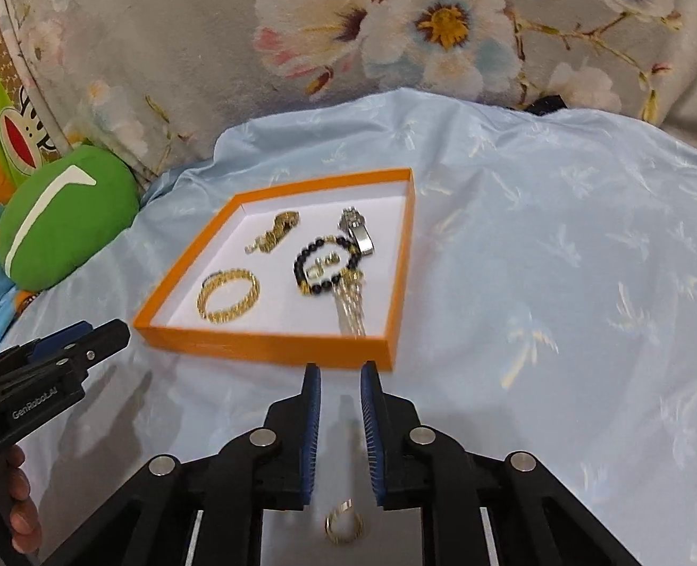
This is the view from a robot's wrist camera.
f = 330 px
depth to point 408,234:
0.243 m.
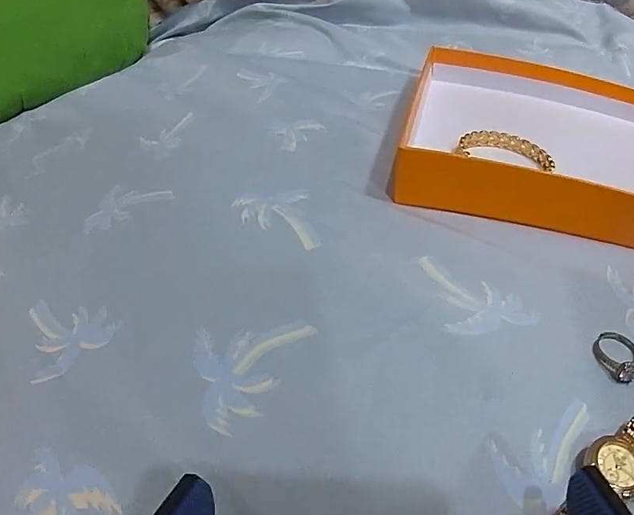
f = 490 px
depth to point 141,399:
0.150 m.
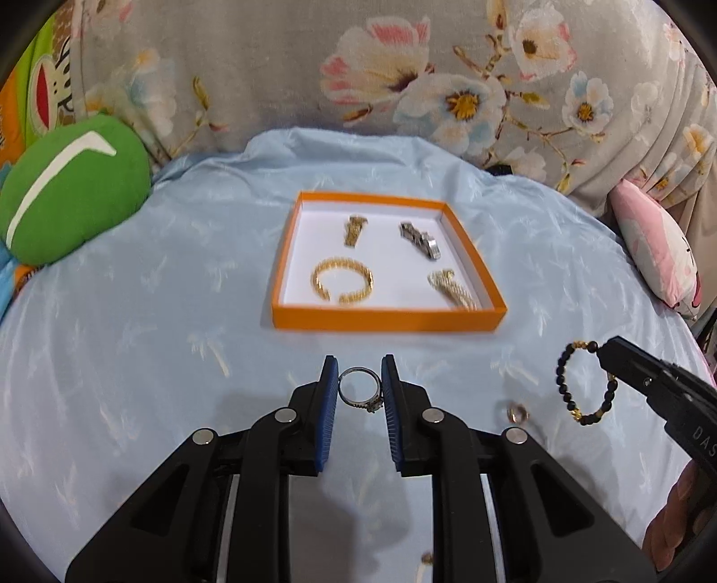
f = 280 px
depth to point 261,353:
0.205 m.
